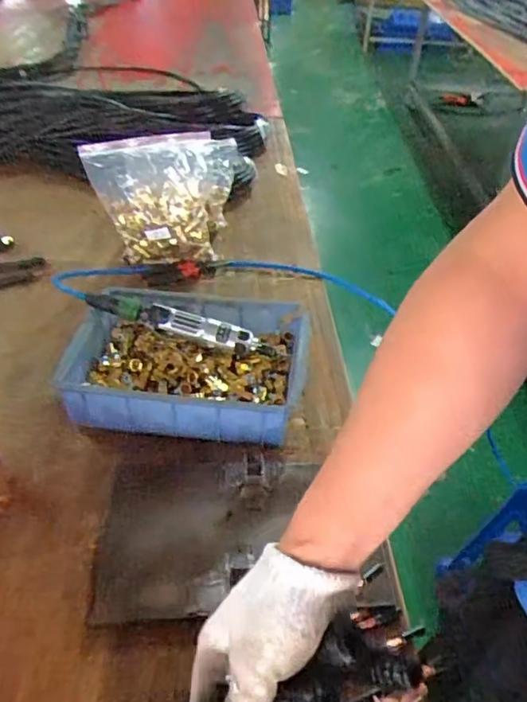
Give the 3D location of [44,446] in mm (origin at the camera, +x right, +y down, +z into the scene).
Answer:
(-273, 119, 679)

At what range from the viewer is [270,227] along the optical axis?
3.593 feet

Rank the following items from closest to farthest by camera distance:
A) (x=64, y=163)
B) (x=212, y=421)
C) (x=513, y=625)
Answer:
(x=513, y=625), (x=212, y=421), (x=64, y=163)

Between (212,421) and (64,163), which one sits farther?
(64,163)

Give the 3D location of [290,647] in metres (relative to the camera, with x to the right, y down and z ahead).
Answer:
(0.017, 0.179, 0.330)

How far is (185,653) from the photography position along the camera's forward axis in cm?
50.3

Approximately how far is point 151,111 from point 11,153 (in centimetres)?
33.5

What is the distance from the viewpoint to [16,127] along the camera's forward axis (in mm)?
1243

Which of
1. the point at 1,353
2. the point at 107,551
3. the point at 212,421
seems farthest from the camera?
the point at 1,353

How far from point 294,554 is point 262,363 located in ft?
1.335

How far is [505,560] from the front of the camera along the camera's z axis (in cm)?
49.7

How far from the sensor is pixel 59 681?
1.615 ft

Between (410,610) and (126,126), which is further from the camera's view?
(126,126)

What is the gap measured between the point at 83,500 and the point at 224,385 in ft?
0.713

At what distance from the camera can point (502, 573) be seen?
496 millimetres

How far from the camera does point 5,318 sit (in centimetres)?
82.4

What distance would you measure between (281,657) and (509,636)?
264mm

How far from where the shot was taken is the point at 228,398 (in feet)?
2.260

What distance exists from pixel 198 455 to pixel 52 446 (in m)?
0.182

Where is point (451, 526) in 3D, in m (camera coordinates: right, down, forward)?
(0.180, 0.168, 0.521)

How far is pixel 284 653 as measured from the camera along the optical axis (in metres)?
0.329

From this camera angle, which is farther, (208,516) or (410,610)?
(208,516)

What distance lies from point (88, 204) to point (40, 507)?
70.3cm
